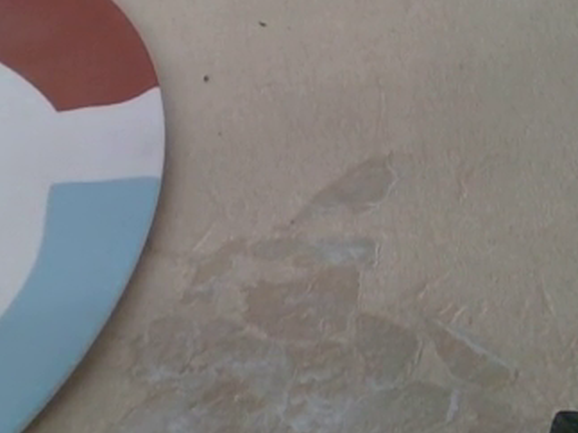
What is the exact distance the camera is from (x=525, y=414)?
0.16 meters

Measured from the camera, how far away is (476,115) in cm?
21.7

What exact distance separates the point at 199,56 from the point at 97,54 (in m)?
0.03

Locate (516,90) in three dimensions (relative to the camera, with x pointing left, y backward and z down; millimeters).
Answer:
(-68, -224, -38)

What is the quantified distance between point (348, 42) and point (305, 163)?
0.184 ft

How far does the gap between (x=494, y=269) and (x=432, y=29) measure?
0.10 m

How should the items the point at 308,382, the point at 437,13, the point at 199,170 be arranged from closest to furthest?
the point at 308,382 < the point at 199,170 < the point at 437,13

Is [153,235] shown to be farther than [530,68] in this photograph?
No

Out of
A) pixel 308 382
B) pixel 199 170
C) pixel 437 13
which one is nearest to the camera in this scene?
pixel 308 382

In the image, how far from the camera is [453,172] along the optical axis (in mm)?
203

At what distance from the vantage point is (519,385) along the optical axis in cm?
16.6

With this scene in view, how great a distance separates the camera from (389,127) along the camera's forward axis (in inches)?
8.42

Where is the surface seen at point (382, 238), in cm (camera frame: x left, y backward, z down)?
(-2.4, -18.9, 0.6)

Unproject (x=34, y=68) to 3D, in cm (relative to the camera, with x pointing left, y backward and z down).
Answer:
(8.3, -22.1, -4.8)

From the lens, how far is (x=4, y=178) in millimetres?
194

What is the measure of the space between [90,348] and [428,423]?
0.260 feet

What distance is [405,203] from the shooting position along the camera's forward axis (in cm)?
19.6

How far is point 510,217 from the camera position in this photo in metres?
0.19

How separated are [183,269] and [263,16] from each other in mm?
106

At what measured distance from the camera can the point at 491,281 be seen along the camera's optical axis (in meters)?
0.18

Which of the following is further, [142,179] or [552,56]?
[552,56]

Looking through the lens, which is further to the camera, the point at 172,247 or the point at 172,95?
the point at 172,95

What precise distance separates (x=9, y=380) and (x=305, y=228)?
8.4cm
